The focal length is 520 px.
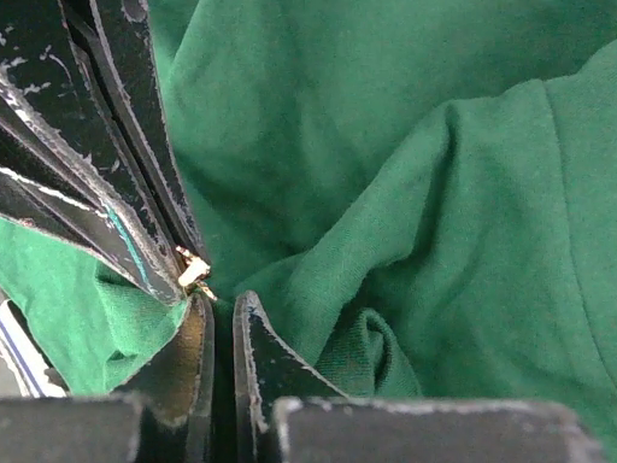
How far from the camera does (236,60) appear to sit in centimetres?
20.1

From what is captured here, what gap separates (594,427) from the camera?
18.1 cm

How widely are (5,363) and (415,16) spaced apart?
0.270 m

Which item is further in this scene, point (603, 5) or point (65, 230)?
point (603, 5)

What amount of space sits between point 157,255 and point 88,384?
0.163 metres

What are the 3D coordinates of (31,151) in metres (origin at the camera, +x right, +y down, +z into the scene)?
(-0.066, -0.019, 0.116)

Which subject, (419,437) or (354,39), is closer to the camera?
(419,437)

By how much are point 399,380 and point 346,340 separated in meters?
0.027

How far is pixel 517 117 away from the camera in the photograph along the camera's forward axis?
15.6cm

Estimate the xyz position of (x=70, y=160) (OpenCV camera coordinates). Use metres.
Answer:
(-0.048, -0.014, 0.100)

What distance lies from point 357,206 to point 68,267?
174mm

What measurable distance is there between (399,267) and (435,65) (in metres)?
0.078

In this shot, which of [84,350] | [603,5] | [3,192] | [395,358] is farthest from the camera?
[84,350]

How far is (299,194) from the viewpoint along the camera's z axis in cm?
21.3

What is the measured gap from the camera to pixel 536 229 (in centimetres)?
16.2

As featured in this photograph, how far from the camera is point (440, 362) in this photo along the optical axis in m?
0.192

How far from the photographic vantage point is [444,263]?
0.170 metres

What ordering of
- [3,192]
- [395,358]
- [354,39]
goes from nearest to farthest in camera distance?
[3,192] → [395,358] → [354,39]

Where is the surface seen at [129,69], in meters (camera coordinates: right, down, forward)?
(-0.038, -0.035, 0.107)

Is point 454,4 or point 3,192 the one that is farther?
point 454,4

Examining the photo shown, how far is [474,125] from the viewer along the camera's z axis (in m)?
0.156

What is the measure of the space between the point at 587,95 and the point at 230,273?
0.416ft

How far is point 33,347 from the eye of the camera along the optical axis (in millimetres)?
269
